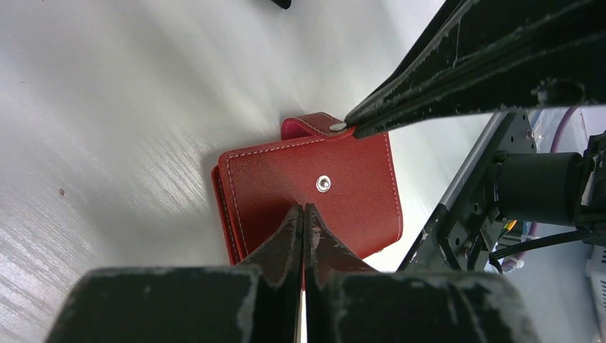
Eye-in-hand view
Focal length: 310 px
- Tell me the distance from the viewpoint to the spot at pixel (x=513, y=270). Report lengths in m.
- 0.334 m
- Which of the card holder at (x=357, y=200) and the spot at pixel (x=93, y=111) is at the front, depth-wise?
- The spot at pixel (x=93, y=111)
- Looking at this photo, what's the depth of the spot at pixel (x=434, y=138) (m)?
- 0.250 m
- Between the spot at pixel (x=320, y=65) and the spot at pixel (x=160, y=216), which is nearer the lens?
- The spot at pixel (x=160, y=216)
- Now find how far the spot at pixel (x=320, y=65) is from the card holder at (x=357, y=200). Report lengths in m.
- 0.081 m
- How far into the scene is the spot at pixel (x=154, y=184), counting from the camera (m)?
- 0.129 m
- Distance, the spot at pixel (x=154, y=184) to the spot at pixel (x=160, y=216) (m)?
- 0.014 m
